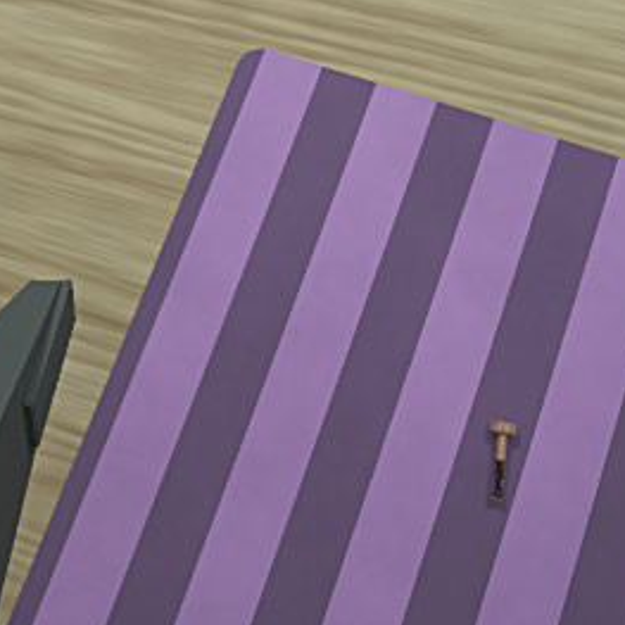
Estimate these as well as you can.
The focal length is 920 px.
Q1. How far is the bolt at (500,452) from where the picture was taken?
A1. 386 millimetres.

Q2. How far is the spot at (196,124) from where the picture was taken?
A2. 422 millimetres.

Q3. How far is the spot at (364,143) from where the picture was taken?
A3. 414 millimetres.

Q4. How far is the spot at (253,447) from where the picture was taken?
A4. 396 millimetres.

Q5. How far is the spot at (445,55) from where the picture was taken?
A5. 422 millimetres.

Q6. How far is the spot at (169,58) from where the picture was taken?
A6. 427 millimetres.

